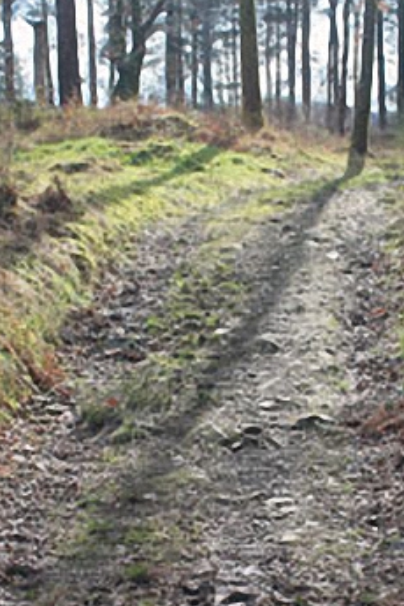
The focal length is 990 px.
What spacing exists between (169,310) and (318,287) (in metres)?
1.63

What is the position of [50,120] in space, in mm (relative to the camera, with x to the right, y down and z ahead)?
(-2720, -3247, 18076)

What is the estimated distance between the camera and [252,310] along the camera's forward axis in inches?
364

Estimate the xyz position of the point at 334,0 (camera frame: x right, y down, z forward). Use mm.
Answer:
(4833, -10953, 37355)

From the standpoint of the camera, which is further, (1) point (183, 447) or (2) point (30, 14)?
(2) point (30, 14)

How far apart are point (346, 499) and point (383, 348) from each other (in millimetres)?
2796

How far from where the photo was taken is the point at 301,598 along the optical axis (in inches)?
180

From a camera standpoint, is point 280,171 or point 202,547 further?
point 280,171

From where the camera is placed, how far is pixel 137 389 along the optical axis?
7472 millimetres

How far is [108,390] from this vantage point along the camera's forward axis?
7508 mm

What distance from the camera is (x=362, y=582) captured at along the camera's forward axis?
186 inches

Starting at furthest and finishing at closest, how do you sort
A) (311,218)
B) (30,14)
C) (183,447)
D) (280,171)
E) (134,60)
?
(30,14) > (134,60) > (280,171) > (311,218) > (183,447)

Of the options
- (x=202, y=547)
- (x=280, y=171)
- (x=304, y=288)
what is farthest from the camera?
(x=280, y=171)

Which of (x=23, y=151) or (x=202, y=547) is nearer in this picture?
(x=202, y=547)

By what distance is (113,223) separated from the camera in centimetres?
1153

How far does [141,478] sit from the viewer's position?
6042 mm

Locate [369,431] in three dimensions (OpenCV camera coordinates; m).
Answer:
(1.13, 0.87, 6.64)

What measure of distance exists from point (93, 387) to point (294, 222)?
572 centimetres

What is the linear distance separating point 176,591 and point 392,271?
250 inches

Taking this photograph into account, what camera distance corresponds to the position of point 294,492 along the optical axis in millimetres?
5764

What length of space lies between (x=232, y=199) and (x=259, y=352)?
6.53 meters

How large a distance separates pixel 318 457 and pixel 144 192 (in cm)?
765

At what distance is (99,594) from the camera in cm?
467
